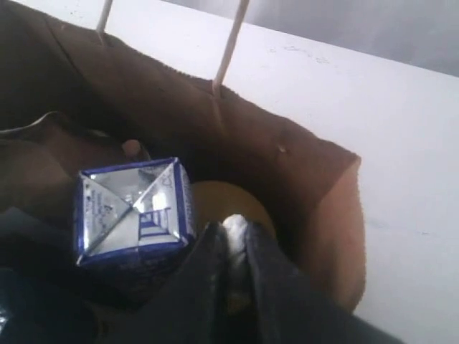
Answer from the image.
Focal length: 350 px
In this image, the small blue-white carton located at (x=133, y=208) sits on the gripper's left.
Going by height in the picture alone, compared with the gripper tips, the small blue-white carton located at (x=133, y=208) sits higher.
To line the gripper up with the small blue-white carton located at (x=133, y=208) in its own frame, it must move 4mm up.
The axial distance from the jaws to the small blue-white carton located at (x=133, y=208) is 27mm.
